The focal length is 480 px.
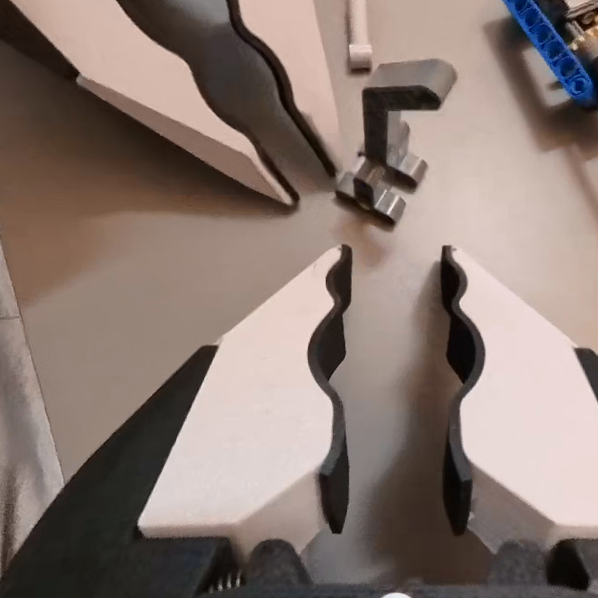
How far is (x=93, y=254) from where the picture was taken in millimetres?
174

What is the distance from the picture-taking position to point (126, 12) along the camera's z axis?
126 mm

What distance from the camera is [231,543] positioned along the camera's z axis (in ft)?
0.217

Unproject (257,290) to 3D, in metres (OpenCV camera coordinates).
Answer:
(-0.011, -0.003, 0.162)

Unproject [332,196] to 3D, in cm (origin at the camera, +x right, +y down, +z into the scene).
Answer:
(1.3, -3.5, 16.5)

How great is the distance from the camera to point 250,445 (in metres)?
0.076

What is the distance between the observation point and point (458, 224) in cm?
15.5

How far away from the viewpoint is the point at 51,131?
18.7cm

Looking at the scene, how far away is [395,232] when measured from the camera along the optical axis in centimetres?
15.8

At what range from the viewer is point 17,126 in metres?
0.189

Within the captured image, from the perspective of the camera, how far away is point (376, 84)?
113mm

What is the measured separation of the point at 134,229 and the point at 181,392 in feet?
0.326

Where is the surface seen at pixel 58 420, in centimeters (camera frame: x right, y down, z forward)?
(-7.0, 3.7, 16.3)
